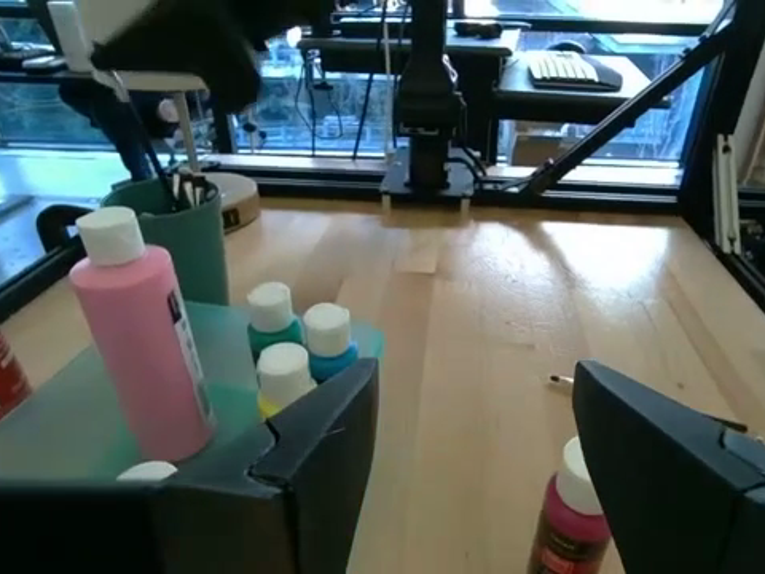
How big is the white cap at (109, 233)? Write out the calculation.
Physical span: about 3.1 cm
Endpoints: (101, 207), (120, 263)
Span in pixels = sqrt((120 - 101)^2 + (263 - 207)^2) = 59 px
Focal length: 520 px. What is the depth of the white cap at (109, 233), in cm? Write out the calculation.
Distance = focal length * physical span / span in pixels = 520 * 3.1 / 59 = 27.3 cm
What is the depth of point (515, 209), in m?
0.709
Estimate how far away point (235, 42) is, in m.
0.259
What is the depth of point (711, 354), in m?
0.444
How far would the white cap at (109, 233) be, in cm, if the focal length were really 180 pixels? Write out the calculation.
Distance = focal length * physical span / span in pixels = 180 * 3.1 / 59 = 9.5 cm
